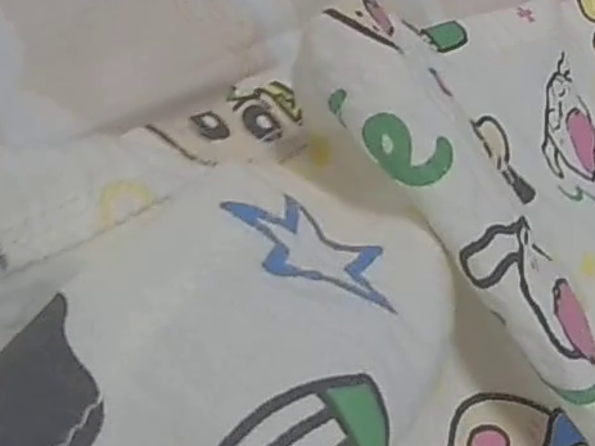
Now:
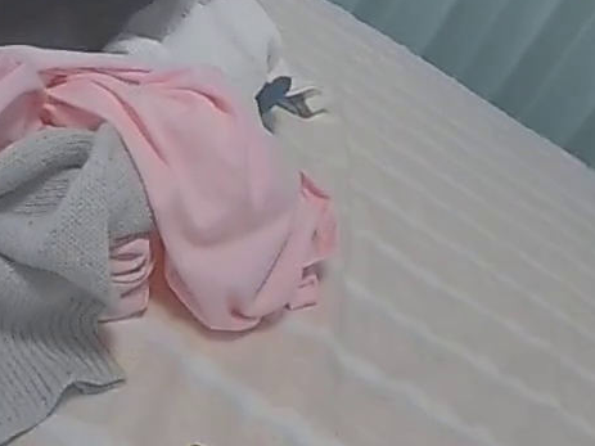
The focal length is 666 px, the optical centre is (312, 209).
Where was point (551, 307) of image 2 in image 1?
out of view
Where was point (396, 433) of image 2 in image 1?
out of view
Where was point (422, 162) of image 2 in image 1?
out of view
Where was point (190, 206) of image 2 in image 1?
out of view
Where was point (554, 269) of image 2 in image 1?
out of view
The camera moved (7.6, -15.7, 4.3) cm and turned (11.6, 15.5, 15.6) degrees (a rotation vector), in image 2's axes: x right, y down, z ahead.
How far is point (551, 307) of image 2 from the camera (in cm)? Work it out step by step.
In image 1: out of view, so can't triangulate
Depth by eye ≈ 60.8 cm
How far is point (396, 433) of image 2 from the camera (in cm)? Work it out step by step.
In image 1: out of view, so can't triangulate
Depth by eye ≈ 36.8 cm
